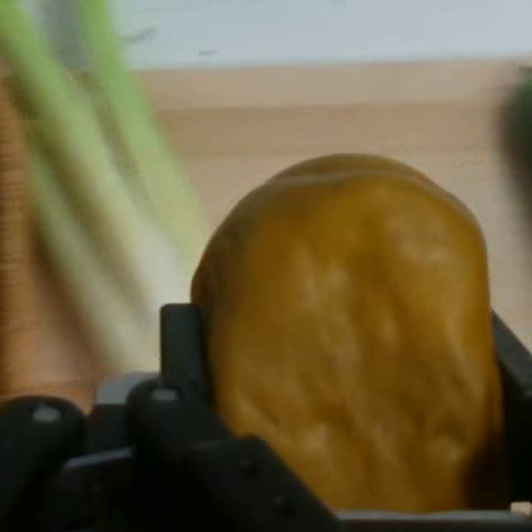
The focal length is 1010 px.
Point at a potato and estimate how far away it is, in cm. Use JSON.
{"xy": [351, 334], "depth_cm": 14.9}
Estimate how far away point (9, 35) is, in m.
0.428
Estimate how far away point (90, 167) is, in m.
0.401
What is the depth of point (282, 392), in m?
0.147
